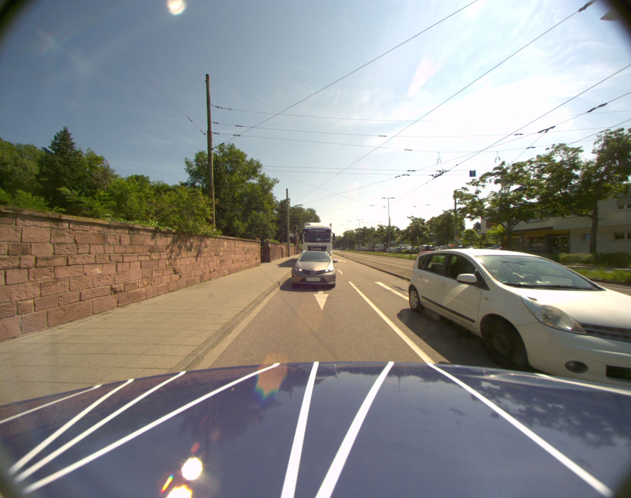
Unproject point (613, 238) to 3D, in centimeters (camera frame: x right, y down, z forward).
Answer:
(3104, -137, 2319)

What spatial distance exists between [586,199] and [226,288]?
2957 centimetres

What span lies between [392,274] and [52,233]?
45.3 feet

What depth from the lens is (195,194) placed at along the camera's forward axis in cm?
782

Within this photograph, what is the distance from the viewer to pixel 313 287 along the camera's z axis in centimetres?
942

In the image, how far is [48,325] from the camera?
3.76 metres

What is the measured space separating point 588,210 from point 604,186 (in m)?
3.20

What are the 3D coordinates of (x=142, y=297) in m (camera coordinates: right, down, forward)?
(-4.55, 1.21, 5.79)

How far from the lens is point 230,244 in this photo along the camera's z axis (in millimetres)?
11636

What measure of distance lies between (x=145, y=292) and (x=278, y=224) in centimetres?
4187

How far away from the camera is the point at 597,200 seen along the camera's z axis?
18.5 meters

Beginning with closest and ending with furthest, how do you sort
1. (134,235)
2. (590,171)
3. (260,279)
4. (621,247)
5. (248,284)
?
(134,235)
(248,284)
(260,279)
(590,171)
(621,247)

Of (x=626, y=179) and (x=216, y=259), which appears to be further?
(x=626, y=179)

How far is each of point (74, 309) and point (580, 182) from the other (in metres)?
30.9

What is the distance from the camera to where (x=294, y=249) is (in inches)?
1735

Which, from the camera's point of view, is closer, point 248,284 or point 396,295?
point 396,295

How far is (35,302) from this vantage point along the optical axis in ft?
11.8

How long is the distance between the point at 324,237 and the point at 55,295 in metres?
16.7

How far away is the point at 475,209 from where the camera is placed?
2812 cm

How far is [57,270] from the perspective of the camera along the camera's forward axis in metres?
3.93

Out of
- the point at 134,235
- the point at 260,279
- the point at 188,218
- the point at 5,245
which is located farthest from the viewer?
the point at 260,279

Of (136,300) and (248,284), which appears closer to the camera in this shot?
(136,300)

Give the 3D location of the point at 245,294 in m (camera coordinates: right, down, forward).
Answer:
(-2.39, 1.44, 7.46)
